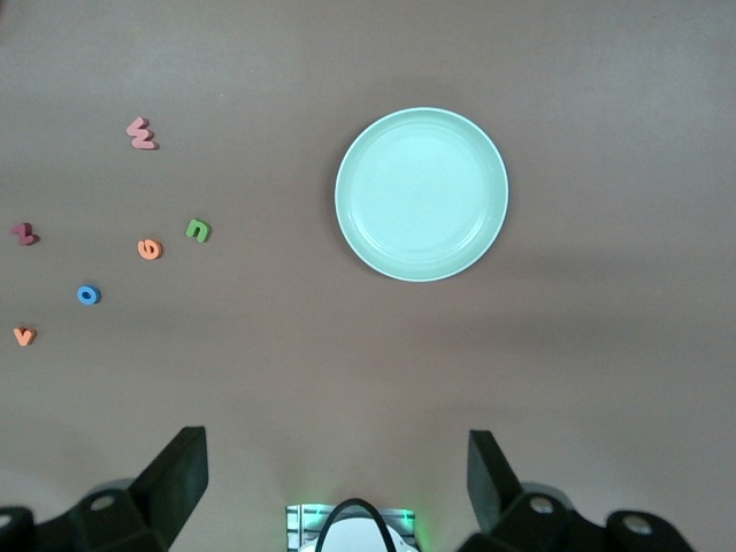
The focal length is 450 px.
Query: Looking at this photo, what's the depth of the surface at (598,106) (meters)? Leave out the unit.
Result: 0.503
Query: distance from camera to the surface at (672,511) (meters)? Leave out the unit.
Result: 0.669
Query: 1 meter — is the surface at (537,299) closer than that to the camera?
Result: yes
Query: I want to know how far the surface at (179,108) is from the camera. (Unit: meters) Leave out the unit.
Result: 0.510
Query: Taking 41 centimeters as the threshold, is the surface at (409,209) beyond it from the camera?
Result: yes
